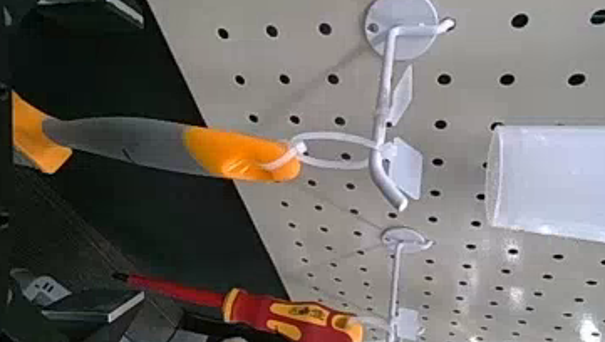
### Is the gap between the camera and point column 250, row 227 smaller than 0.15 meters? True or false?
False

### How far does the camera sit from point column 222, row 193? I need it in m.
That's 0.338 meters.

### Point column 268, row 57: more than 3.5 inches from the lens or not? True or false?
True

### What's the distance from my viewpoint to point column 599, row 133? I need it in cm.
Looks like 8.8 centimeters.

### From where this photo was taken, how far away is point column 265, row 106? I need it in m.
Maybe 0.226 meters.

